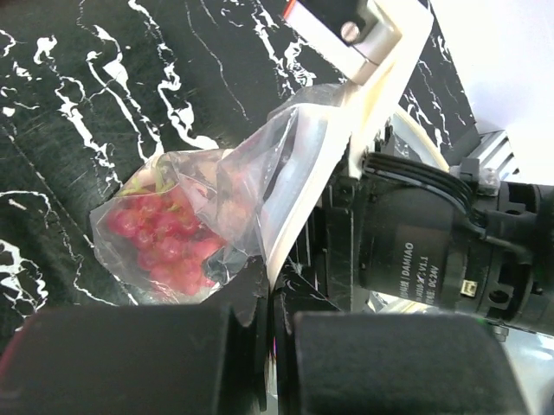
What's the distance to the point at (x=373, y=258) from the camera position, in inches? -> 5.5in from the camera.
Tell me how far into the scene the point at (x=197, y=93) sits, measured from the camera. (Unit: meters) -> About 0.298m.
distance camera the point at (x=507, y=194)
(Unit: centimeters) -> It's roughly 13.0cm from the lens.
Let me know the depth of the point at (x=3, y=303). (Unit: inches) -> Its depth is about 9.0in.
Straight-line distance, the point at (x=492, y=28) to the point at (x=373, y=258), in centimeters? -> Somewhere around 50.3cm.
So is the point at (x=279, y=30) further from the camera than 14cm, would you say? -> Yes.
